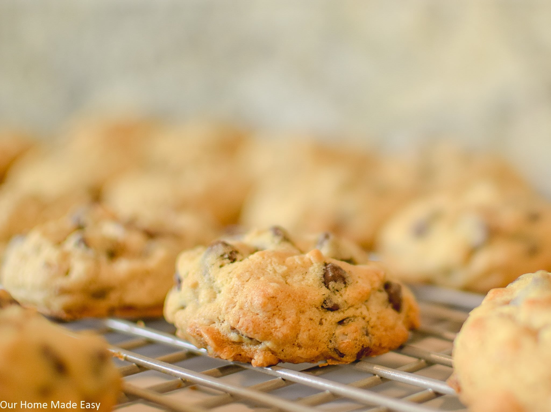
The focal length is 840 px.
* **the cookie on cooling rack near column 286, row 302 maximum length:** 6 cm
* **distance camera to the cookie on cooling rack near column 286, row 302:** 21 cm
